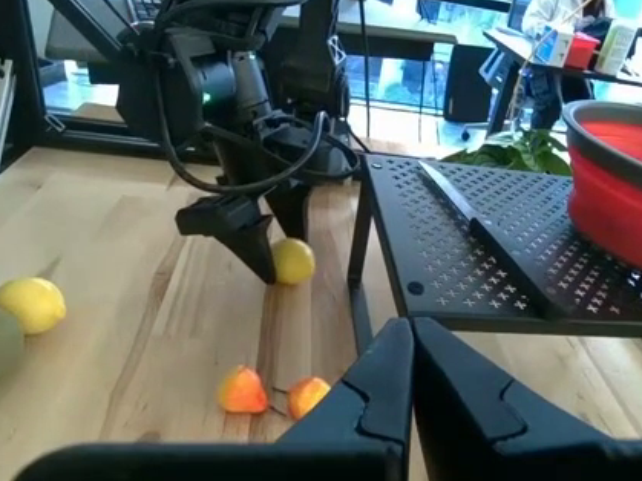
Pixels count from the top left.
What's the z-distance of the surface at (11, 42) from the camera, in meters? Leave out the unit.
0.614
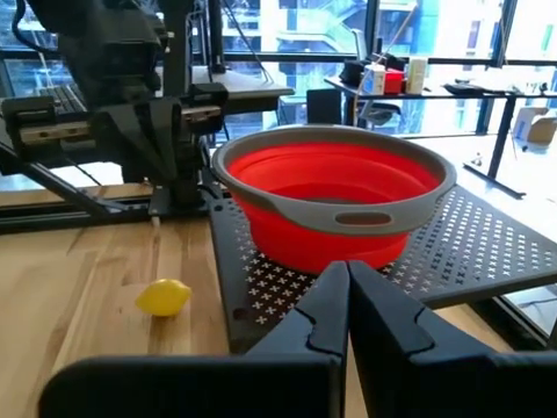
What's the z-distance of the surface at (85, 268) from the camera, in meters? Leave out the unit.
0.557
